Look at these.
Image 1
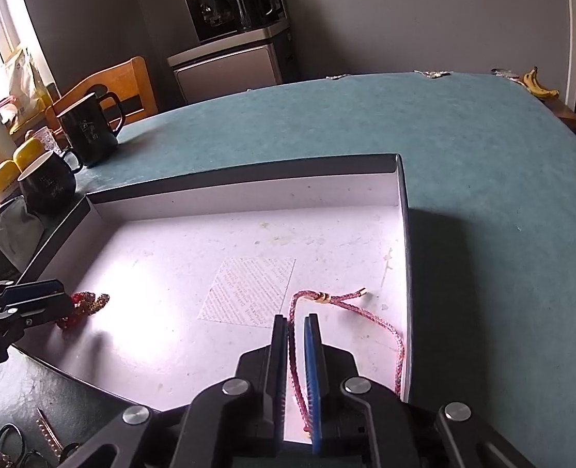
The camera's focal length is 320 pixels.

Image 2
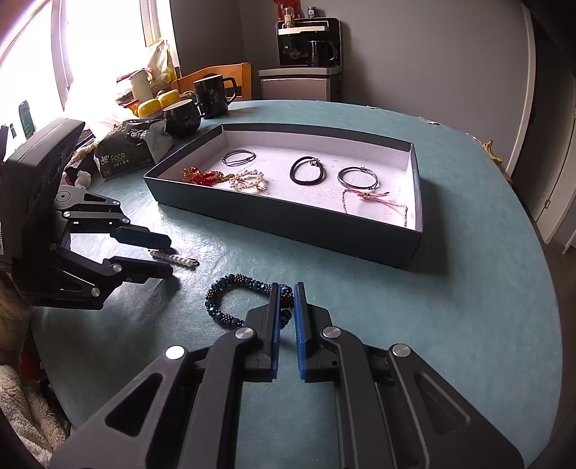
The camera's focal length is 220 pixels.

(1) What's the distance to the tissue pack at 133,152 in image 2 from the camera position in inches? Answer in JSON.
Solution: {"answer_in": 12.4}
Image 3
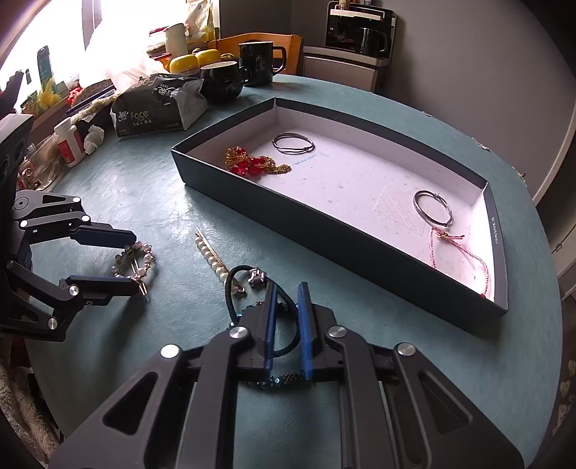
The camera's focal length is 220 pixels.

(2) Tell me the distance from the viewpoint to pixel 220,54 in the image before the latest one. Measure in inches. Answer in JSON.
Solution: {"answer_in": 39.7}
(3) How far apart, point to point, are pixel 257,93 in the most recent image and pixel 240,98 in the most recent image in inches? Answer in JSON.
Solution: {"answer_in": 1.8}
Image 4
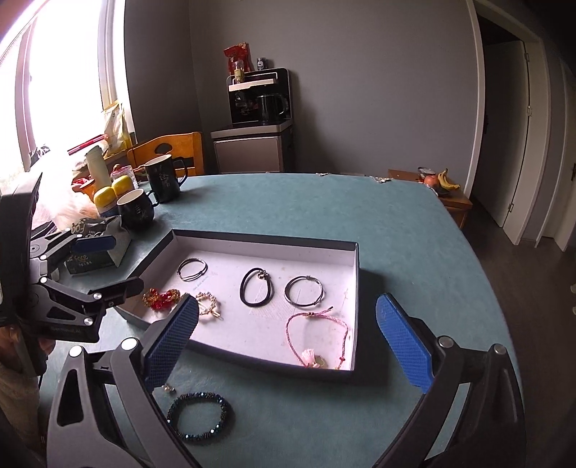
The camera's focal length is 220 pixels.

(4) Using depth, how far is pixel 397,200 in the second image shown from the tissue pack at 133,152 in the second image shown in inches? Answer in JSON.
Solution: {"answer_in": 16.8}
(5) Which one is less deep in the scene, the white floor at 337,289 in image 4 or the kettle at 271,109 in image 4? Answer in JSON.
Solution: {"answer": "white floor"}
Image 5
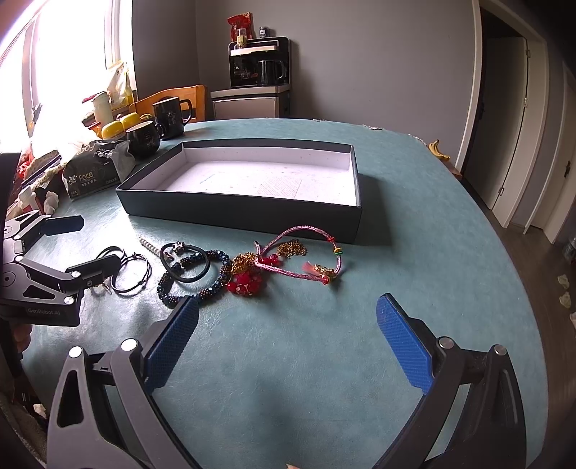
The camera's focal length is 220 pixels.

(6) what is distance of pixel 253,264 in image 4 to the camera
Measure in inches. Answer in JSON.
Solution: {"answer_in": 12.3}
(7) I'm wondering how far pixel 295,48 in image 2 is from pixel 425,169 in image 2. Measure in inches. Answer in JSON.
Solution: {"answer_in": 52.3}
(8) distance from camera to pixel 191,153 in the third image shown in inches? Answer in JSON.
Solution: {"answer_in": 7.7}
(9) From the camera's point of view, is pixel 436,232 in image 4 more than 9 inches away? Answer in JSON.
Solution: {"answer": true}
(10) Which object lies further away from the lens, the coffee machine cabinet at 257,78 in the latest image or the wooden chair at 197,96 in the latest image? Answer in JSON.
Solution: {"answer": "coffee machine cabinet"}
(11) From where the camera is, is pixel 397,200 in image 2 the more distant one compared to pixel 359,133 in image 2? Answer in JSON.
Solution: {"answer": false}
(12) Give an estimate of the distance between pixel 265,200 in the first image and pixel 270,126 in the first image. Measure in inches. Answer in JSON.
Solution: {"answer_in": 6.9}
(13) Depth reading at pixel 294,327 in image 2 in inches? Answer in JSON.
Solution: {"answer_in": 5.4}
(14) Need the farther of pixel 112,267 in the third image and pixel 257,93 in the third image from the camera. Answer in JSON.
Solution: {"answer": "pixel 257,93 in the third image"}
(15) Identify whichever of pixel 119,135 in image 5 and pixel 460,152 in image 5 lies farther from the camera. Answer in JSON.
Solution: {"answer": "pixel 460,152 in image 5"}
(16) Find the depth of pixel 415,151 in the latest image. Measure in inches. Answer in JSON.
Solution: {"answer_in": 16.8}
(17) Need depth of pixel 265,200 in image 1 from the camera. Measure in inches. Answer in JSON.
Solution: {"answer_in": 9.3}
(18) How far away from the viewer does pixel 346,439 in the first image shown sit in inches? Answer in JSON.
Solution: {"answer_in": 2.3}
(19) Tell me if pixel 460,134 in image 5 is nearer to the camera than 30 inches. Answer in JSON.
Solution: {"answer": false}
